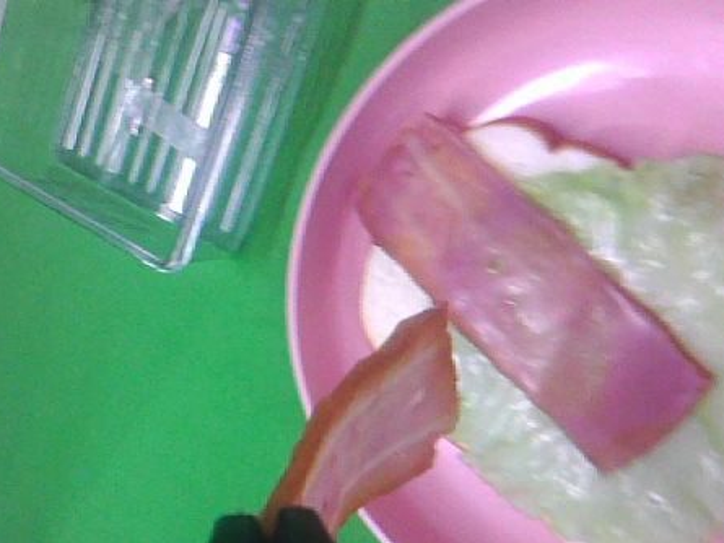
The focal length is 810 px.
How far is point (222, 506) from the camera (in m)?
0.356
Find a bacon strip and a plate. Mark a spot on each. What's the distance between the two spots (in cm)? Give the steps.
Bacon strip: pixel (591, 356), depth ≈ 23.8 cm
Plate: pixel (632, 77), depth ≈ 25.3 cm
Gap in the image plane ≈ 8.8 cm
Depth gap = 25.3 - 23.8 = 1.5 cm
Total distance = sqrt(gap in the image plane^2 + depth gap^2) = sqrt(8.8^2 + 1.5^2) = 8.9 cm
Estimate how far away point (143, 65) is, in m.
0.358
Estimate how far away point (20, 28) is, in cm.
39.0
